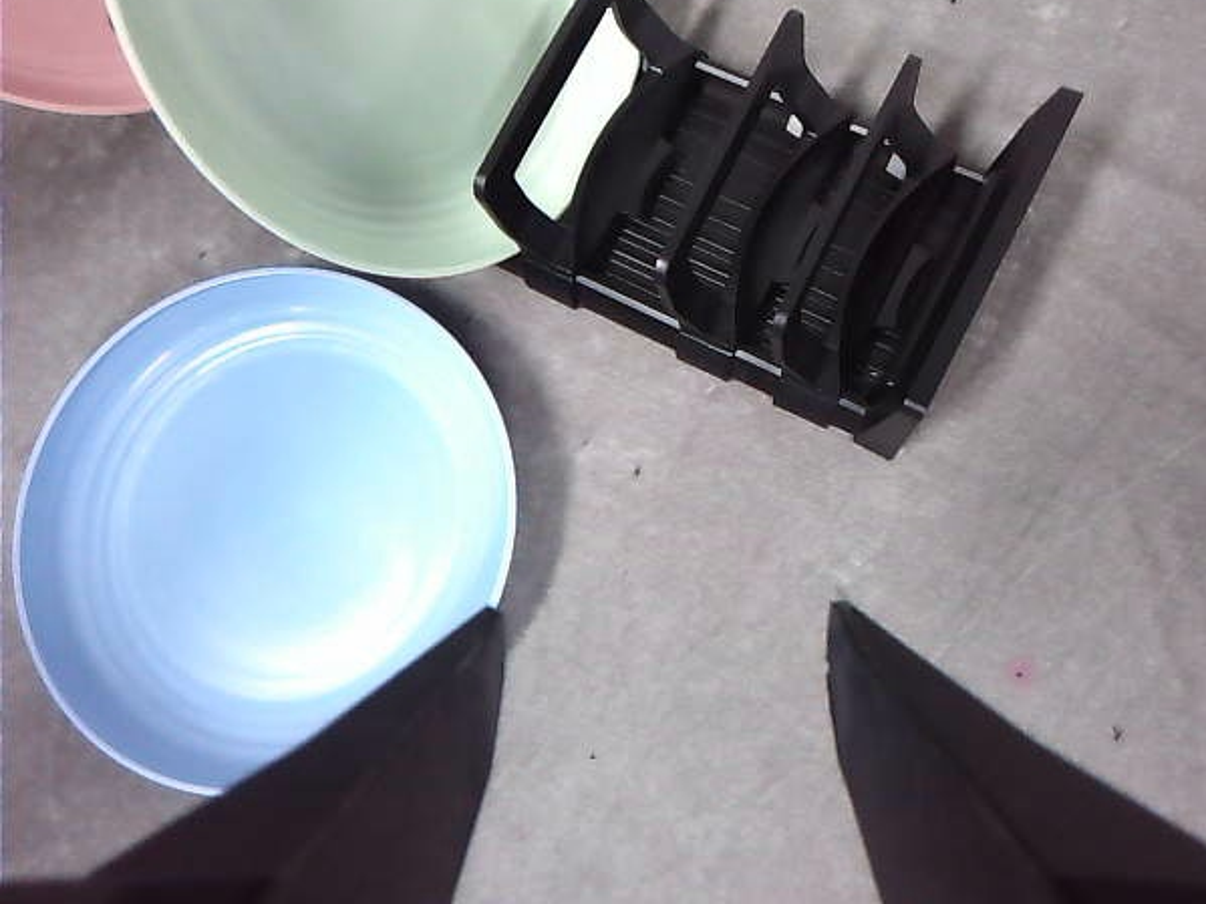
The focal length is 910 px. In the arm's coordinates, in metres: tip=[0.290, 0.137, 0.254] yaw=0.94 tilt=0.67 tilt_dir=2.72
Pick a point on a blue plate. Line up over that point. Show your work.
Blue plate: at (252, 512)
Going straight down, the gripper lands at: (755, 665)
Gap right in the image ≈ -0.200 m
Gap up in the image ≈ 0.056 m
Image right, in the arm's axes = (cos(yaw), sin(yaw)) = (cos(0.94), sin(0.94)) = (0.590, 0.808)
Image up, in the arm's axes = (-sin(yaw), cos(yaw)) = (-0.808, 0.590)
Move = gap right × image right + gap up × image up = -0.200 × (0.590, 0.808) + 0.056 × (-0.808, 0.590) = (-0.163, -0.129) m
Target = tip + move = (0.290, 0.137) + (-0.163, -0.129) = (0.127, 0.008) m
Length of the move = √((-0.163)² + (-0.129)²) = 0.208 m
Lined up before moving (within 0.02 m)? 0.208 ≥ 0.02, so no
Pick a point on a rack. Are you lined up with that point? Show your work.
Rack: at (786, 240)
Going straight down, the gripper lands at: (755, 665)
Gap right in the image ≈ 0.015 m
Gap up in the image ≈ 0.157 m
Image right, in the arm's axes = (cos(yaw), sin(yaw)) = (cos(0.94), sin(0.94)) = (0.590, 0.808)
Image up, in the arm's axes = (-sin(yaw), cos(yaw)) = (-0.808, 0.590)
Move = gap right × image right + gap up × image up = 0.015 × (0.590, 0.808) + 0.157 × (-0.808, 0.590) = (-0.118, 0.105) m
Target = tip + move = (0.290, 0.137) + (-0.118, 0.105) = (0.172, 0.242) m
Length of the move = √((-0.118)² + 0.105²) = 0.158 m
Lined up (within 0.02 m)? 0.158 ≥ 0.02, so no
